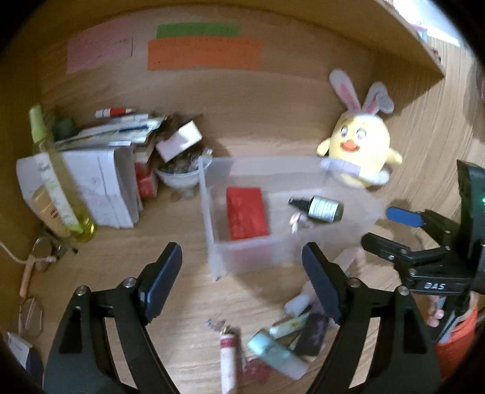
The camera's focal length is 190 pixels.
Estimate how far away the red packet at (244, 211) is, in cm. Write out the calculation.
True size: about 5.7 cm
Edge pixels: (227, 214), (264, 209)
Size in pixels = sqrt((264 - 227)^2 + (214 - 209)^2) = 37 px
Depth = focal length * true size / size in pixels = 190 * 5.7 / 37 = 29.3 cm
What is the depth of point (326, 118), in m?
0.406
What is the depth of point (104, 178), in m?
0.191
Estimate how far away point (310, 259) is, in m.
0.098
